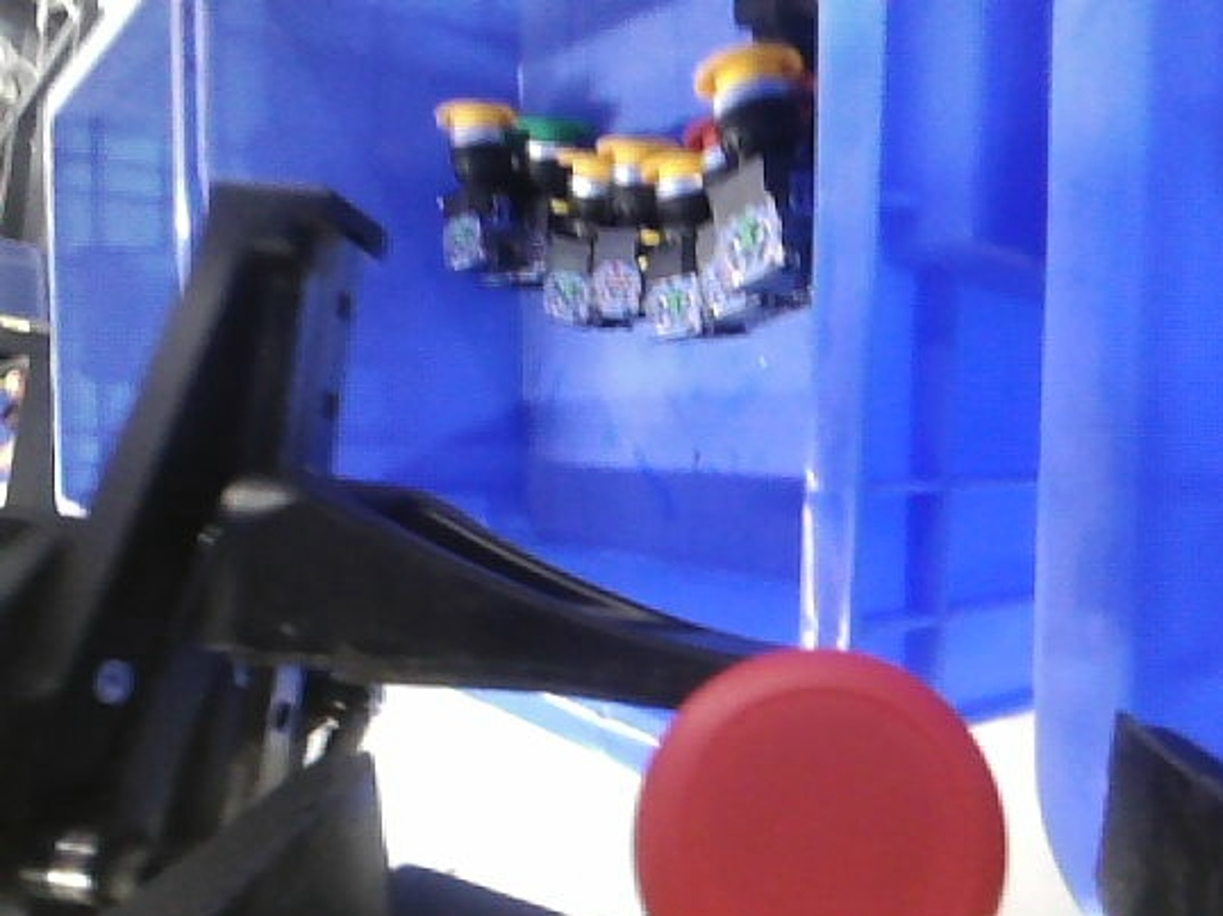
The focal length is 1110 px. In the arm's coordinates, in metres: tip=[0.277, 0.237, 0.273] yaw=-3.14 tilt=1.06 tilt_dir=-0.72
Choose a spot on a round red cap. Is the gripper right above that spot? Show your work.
Round red cap: pixel (819, 848)
Spot straight below the gripper: (743, 824)
Gap right in the image ~ 0.013 m
Gap up in the image ~ -0.002 m
Image right, in the arm's axes = (cos(yaw), sin(yaw)) = (cos(-3.14), sin(-3.14)) = (-1.000, -0.002)
Image up, in the arm's axes = (-sin(yaw), cos(yaw)) = (0.002, -1.000)
Move = gap right * image right + gap up * image up = 0.013 * (-1.000, -0.002) + (-0.002) * (0.002, -1.000) = (-0.013, 0.002) m
Goal = tip + move = (0.277, 0.237) + (-0.013, 0.002) = (0.264, 0.239) m
Distance to move = sqrt((-0.013)**2 + 0.002**2) = 0.013 m
Lined up (within 0.02 m)? 0.013 < 0.02, so yes
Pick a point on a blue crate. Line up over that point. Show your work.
Blue crate: pixel (910, 342)
Spot straight below the gripper: (743, 824)
Gap right in the image ~ -0.031 m (as if seen from straight overhead; perspective puts the point's pixel right of the landing spot)
Gap up in the image ~ 0.082 m
Image right, in the arm's axes = (cos(yaw), sin(yaw)) = (cos(-3.14), sin(-3.14)) = (-1.000, -0.002)
Image up, in the arm's axes = (-sin(yaw), cos(yaw)) = (0.002, -1.000)
Move = gap right * image right + gap up * image up = -0.031 * (-1.000, -0.002) + 0.082 * (0.002, -1.000) = (0.031, -0.082) m
Goal = tip + move = (0.277, 0.237) + (0.031, -0.082) = (0.308, 0.155) m
Distance to move = sqrt(0.031**2 + (-0.082)**2) = 0.088 m
Already lined up (within 0.02 m)? 0.088 >= 0.02, so no
